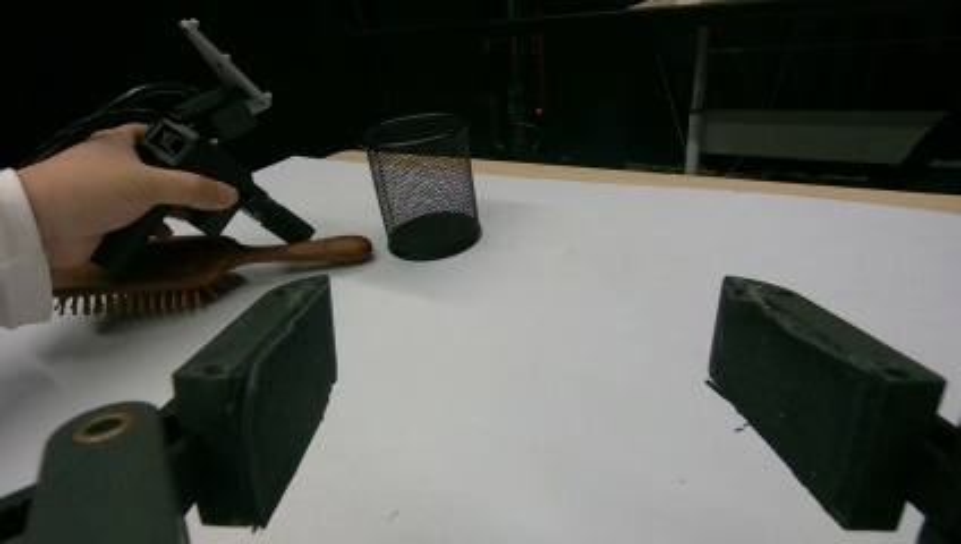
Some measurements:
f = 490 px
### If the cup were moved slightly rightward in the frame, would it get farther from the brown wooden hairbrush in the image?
Yes

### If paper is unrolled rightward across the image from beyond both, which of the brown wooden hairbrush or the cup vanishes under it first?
The brown wooden hairbrush

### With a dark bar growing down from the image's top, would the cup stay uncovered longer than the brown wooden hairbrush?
No

